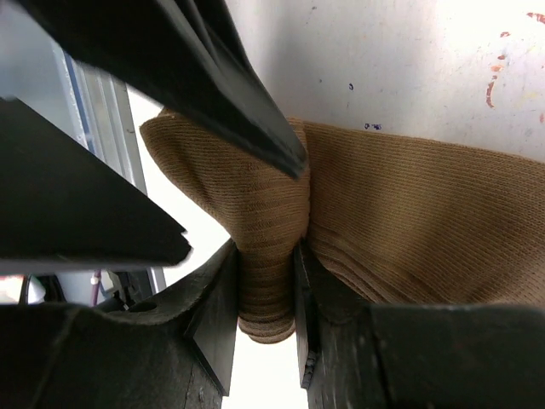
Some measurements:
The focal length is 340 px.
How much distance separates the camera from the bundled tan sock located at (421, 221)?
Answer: 107 mm
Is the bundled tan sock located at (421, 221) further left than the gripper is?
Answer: no
